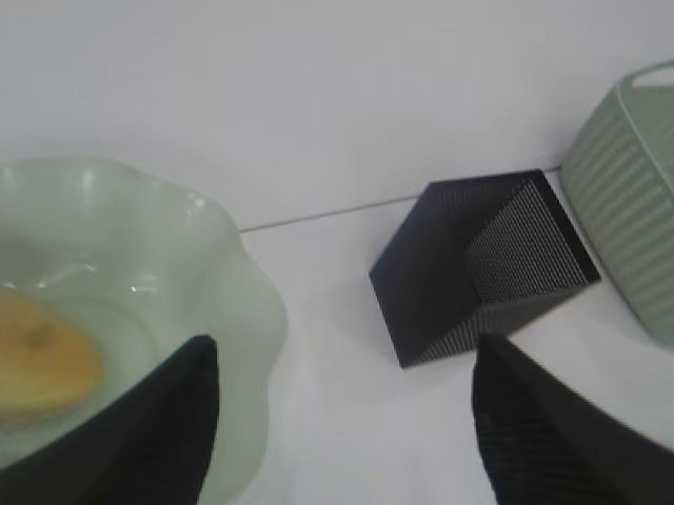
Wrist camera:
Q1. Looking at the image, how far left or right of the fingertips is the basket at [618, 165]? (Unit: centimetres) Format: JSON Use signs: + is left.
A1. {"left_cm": -19}

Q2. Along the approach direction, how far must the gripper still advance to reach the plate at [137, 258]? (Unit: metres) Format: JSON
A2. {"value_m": 0.18}

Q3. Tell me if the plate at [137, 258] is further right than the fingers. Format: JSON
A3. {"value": false}

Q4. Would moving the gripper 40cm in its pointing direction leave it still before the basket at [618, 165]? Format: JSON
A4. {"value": false}

